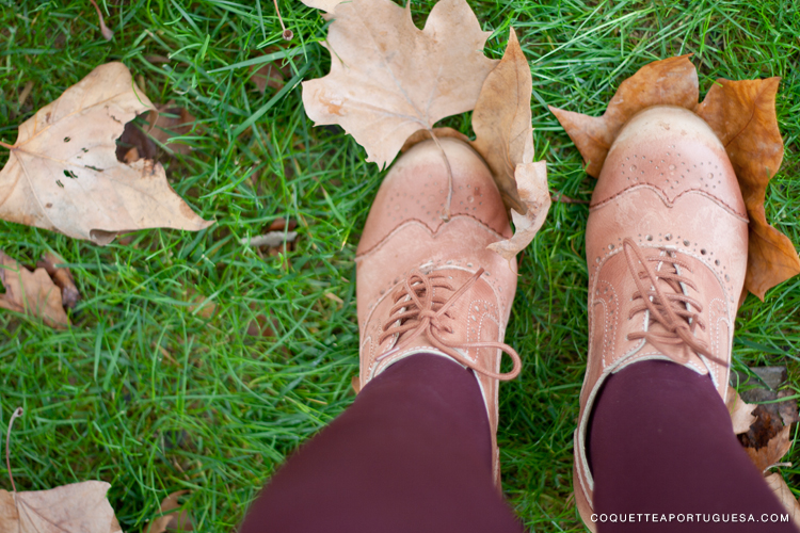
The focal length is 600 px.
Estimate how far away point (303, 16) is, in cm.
37.1
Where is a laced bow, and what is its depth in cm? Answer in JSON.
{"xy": [431, 320], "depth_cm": 34.9}
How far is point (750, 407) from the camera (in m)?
0.373
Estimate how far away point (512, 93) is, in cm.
32.6
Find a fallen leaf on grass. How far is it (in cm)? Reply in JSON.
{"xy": [512, 146], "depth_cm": 33.8}
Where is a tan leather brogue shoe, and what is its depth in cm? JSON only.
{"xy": [660, 260], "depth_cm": 35.4}
